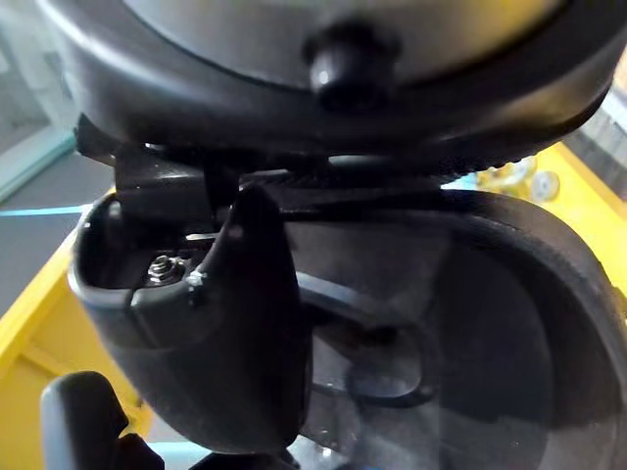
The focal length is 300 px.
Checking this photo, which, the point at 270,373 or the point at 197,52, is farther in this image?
the point at 270,373

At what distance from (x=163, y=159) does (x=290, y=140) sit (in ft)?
0.095

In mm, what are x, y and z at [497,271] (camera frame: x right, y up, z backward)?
(50, -9, -83)

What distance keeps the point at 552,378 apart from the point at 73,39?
140 millimetres

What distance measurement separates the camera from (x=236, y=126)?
54 millimetres

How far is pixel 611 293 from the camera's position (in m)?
0.075

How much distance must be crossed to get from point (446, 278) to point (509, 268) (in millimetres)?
17

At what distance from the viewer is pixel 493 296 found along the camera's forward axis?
0.086 m

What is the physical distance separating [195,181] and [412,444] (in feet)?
0.419

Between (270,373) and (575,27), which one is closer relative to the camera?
(575,27)

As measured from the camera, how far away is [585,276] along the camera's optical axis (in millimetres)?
74

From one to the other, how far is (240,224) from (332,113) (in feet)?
0.102

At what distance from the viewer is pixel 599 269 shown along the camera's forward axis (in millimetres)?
78

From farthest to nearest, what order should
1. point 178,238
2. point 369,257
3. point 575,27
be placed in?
point 369,257 → point 178,238 → point 575,27

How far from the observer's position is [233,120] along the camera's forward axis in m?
0.054

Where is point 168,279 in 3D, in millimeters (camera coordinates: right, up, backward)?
(-31, -8, -60)

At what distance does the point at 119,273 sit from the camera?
2.51 inches

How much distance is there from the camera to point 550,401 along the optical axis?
0.300 feet

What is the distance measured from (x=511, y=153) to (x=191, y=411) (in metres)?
0.093

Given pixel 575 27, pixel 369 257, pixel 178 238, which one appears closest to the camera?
pixel 575 27

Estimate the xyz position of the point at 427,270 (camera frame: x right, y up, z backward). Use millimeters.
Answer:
(32, -9, -89)

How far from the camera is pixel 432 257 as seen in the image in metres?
0.087

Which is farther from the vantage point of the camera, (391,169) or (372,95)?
(391,169)
